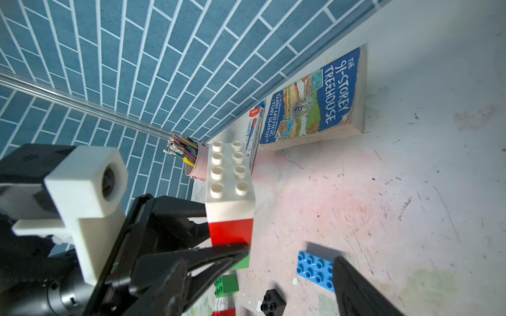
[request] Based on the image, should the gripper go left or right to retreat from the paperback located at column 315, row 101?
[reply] Left.
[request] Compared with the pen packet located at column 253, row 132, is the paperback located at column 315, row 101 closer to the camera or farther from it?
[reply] Closer.
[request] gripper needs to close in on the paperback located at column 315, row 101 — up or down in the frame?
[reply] Up.
